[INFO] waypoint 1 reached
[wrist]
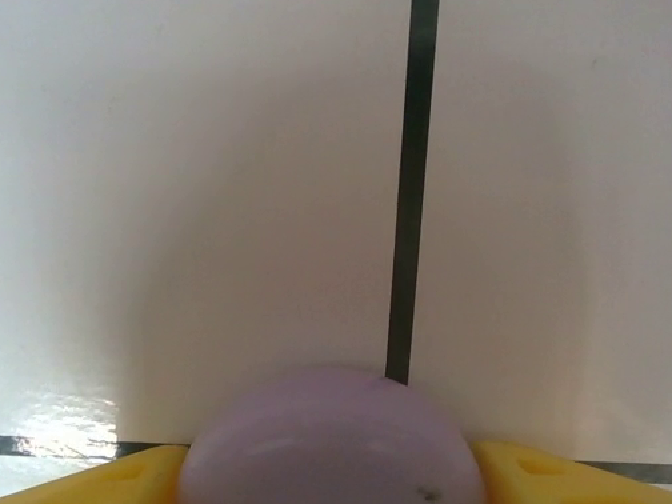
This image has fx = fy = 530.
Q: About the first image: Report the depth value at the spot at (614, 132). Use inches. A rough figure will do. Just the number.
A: 3
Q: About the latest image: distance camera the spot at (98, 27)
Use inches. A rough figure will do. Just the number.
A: 3
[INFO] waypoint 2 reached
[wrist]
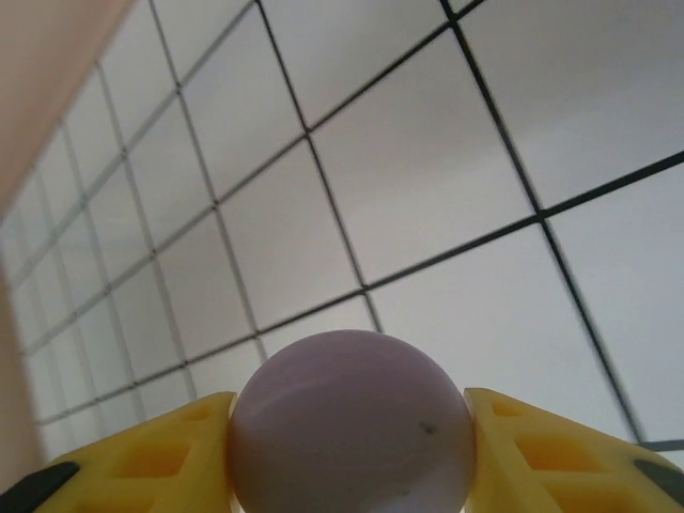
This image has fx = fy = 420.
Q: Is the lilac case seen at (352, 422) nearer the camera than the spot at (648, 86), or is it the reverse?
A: lilac case seen at (352, 422)
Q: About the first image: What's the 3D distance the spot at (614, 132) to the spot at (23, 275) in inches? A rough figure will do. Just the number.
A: 4
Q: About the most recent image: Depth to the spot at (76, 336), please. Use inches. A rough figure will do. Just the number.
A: 19
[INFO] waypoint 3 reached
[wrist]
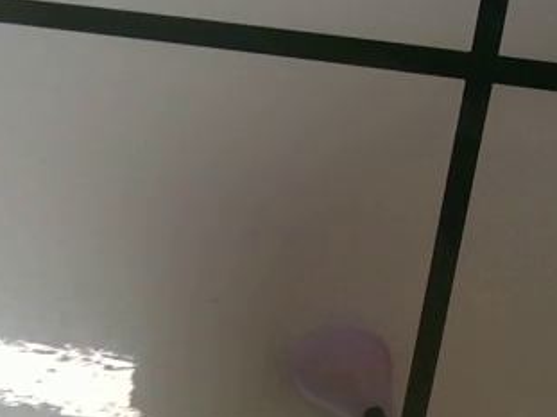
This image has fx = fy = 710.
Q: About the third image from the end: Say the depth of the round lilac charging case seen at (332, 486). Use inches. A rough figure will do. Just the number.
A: 3
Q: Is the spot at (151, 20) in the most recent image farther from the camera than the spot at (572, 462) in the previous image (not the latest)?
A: Yes
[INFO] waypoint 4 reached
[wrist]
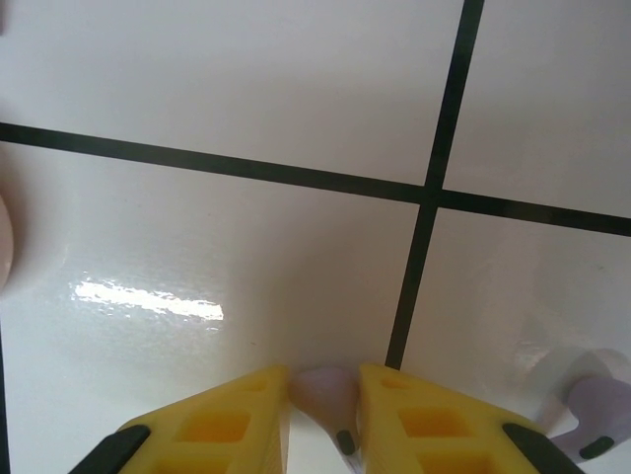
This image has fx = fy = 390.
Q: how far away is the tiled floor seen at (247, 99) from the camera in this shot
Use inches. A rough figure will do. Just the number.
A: 3
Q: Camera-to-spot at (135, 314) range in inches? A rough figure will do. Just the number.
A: 4
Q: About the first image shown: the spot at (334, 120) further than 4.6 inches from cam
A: No
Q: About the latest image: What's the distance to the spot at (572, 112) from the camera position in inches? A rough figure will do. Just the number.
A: 3
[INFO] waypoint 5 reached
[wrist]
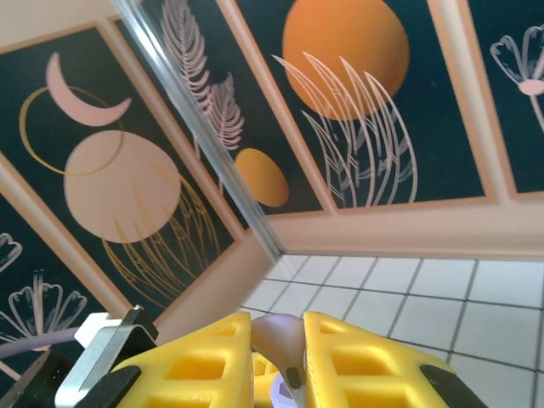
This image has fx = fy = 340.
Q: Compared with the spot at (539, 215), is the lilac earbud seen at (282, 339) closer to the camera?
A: Yes
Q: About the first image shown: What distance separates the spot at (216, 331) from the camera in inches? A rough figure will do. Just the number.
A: 3
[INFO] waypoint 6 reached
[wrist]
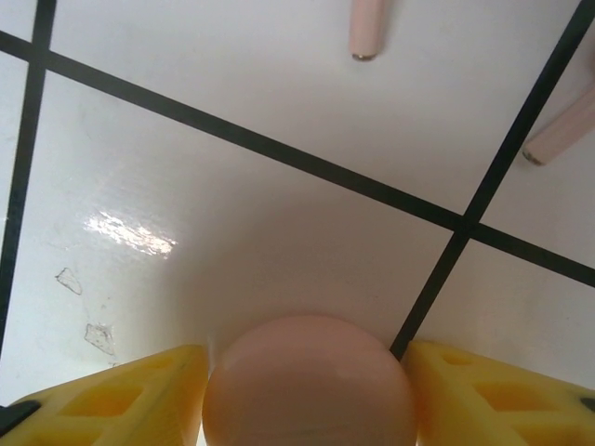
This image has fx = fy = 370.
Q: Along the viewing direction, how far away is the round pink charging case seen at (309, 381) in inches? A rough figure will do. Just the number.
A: 3
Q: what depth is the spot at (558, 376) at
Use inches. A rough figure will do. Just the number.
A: 4
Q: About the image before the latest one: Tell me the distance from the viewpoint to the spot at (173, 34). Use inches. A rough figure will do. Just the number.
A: 30
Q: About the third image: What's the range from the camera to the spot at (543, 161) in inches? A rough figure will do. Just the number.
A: 4
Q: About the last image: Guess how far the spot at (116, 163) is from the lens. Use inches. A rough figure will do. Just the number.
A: 3
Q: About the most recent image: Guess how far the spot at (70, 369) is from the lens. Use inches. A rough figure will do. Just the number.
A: 4
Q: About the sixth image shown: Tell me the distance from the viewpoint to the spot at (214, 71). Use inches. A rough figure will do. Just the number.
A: 3
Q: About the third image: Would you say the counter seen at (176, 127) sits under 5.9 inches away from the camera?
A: Yes
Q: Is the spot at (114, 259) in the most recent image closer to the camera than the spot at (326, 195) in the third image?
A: Yes
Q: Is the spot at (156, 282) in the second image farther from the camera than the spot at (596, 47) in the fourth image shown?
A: Yes
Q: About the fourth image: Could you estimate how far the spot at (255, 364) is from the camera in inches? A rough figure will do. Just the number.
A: 4
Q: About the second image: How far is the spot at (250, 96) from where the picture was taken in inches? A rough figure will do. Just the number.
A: 11
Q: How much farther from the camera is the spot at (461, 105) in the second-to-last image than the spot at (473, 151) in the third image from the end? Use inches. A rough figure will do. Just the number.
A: 17
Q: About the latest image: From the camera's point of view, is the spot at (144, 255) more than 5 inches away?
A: No
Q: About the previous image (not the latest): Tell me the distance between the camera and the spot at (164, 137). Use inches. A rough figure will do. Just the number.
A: 33
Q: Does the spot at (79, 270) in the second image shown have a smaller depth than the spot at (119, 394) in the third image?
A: No
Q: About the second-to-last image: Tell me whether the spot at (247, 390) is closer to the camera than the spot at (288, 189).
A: Yes
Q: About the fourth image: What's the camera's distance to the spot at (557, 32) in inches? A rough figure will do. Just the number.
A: 3
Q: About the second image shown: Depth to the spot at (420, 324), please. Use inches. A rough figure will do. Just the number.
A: 9
